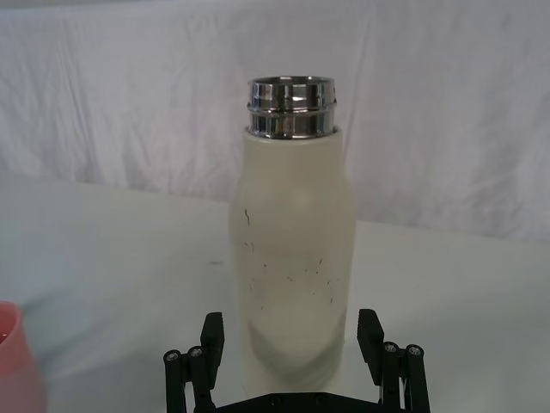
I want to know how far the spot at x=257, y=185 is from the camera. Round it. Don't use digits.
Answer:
Fourteen centimetres.
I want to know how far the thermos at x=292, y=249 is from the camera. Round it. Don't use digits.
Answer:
Fifteen centimetres.
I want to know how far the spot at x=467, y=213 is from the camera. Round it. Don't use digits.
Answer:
Fifty-one centimetres.
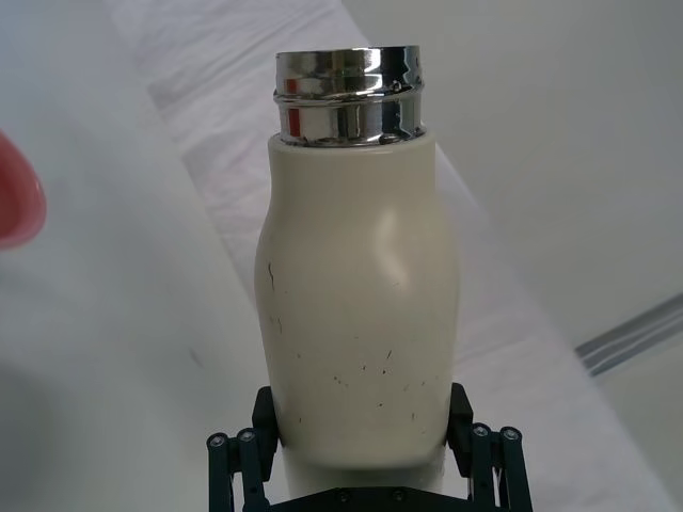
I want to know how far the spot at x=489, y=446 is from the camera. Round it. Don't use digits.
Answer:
Fifteen centimetres.
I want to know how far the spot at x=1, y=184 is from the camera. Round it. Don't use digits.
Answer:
Sixteen centimetres.
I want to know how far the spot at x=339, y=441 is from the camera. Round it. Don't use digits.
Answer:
Fourteen centimetres.
